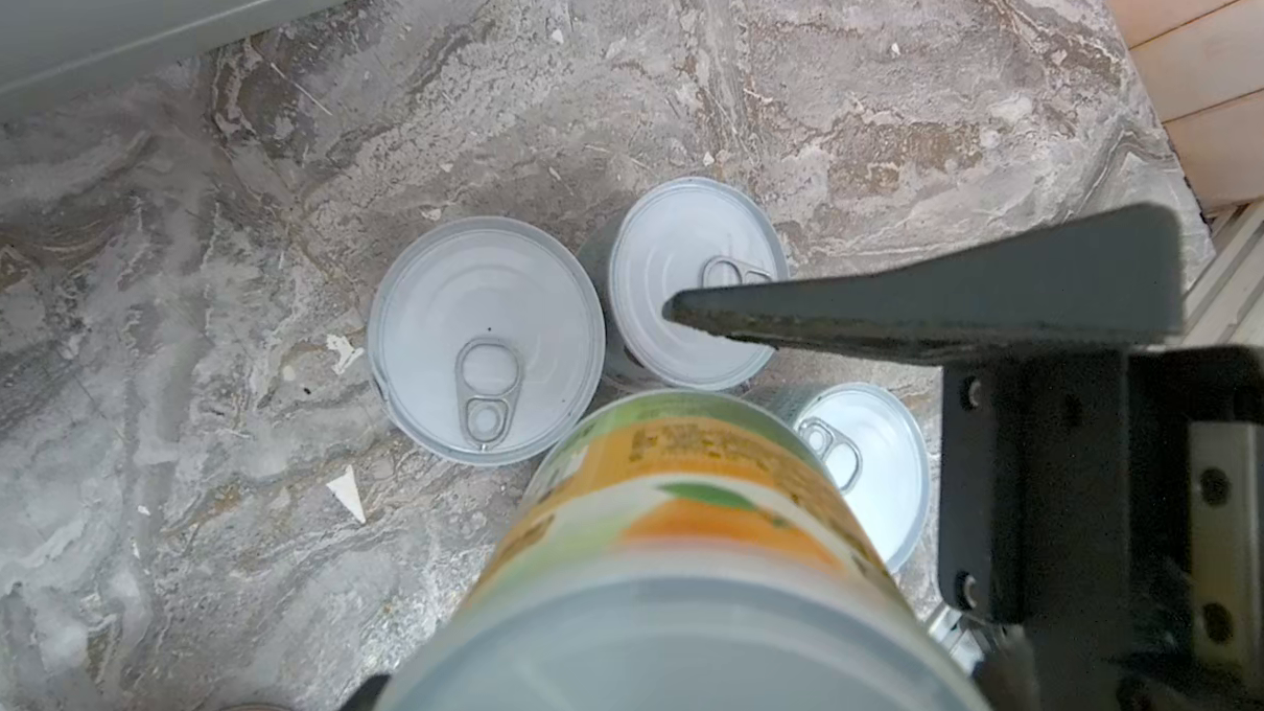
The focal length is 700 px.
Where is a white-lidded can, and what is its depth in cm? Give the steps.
Position in the image: (485, 340)
Edges: (376, 378), (599, 303)
Apparent size = sqrt((599 - 376)^2 + (378 - 303)^2) = 235 px
Actual size ≈ 7.3 cm
Depth = focal length * actual size / apparent size = 700 * 7.3 / 235 = 21.7 cm
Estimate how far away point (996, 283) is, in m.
0.11
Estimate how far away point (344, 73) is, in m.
0.27
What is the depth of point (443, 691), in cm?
6.3
